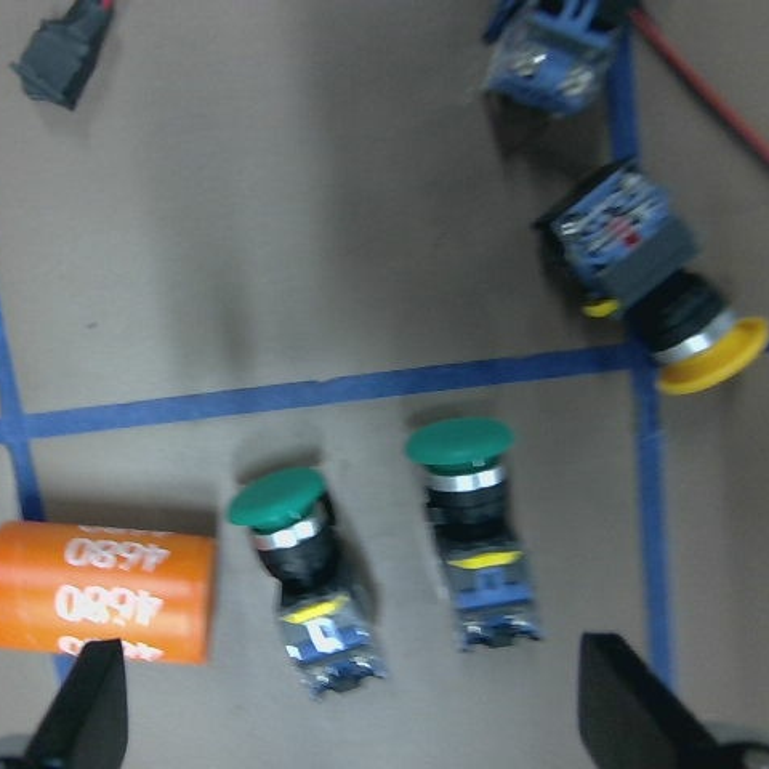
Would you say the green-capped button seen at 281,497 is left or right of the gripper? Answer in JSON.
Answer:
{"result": "left"}
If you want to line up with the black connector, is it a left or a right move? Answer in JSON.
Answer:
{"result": "left"}
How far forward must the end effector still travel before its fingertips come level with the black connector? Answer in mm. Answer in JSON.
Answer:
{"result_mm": 109}
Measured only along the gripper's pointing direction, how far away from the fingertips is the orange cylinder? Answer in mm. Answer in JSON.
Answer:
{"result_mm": 94}
